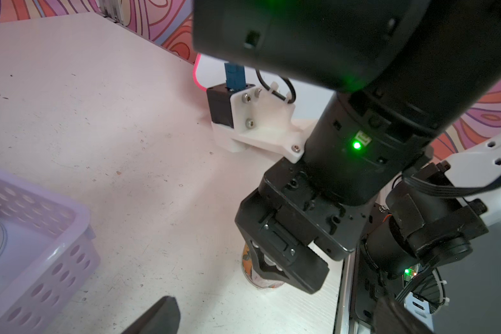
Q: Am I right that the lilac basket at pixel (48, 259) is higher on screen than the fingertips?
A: Yes.
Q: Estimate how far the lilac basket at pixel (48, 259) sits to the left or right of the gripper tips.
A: 14.5 centimetres left or so.
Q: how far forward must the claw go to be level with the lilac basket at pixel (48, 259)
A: Still 4.0 centimetres.
